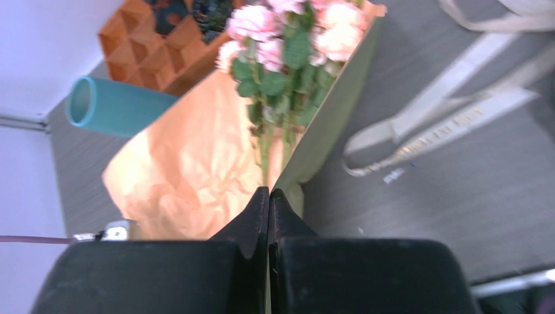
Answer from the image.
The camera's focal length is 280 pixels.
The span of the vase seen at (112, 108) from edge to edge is 0.08 m.
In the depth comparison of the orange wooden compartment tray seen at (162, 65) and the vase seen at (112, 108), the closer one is the vase.
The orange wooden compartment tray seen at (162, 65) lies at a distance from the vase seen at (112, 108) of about 0.26 m.
